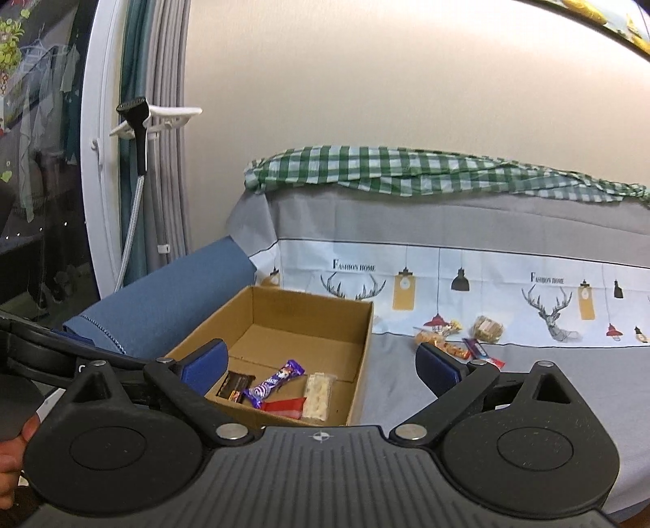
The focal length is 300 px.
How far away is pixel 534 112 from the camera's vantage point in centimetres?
72.0

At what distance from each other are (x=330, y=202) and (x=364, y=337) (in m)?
0.405

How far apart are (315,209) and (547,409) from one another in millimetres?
814

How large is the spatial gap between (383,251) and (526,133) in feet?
2.103

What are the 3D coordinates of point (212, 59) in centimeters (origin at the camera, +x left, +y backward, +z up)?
(43.2, -92.1, 83.3)

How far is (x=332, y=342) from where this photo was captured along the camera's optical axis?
0.602m

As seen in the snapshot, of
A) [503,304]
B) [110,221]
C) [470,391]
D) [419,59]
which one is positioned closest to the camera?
[470,391]

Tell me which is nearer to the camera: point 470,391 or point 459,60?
point 470,391

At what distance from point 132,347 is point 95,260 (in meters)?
0.841

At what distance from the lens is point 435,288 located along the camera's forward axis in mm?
773

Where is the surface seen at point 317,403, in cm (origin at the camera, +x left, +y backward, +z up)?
(0.6, -40.1, -18.6)

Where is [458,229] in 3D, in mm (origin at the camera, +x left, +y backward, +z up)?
(-368, -763, 115)

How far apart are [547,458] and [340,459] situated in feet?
0.139

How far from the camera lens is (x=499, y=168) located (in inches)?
28.47

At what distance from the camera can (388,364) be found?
0.570 metres

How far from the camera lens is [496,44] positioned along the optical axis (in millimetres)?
684

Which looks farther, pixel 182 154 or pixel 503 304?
pixel 182 154

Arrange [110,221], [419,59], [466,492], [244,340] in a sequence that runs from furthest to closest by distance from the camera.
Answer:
1. [110,221]
2. [419,59]
3. [244,340]
4. [466,492]

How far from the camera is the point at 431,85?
79.7cm

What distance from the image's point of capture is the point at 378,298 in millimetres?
805

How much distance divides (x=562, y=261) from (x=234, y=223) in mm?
979

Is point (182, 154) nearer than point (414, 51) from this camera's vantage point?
No

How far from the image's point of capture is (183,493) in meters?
0.036
